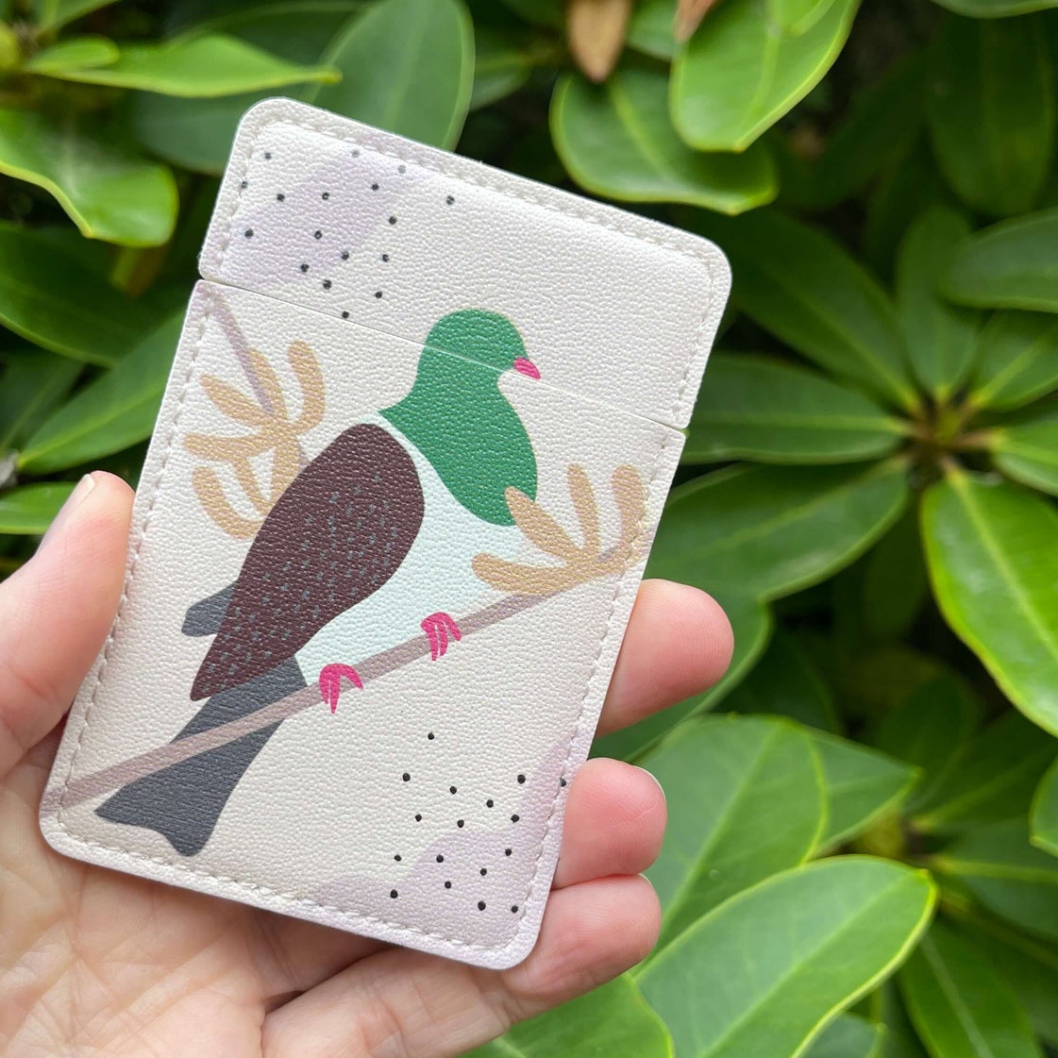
Let's figure out how wide the faux leather case is. I need it in mm. Tell me briefly.
The breadth of the faux leather case is about 71 mm.
Along its longest axis, how long is the faux leather case? I need it in mm. Tell me briefly.
The maximum extent of the faux leather case is roughly 109 mm.
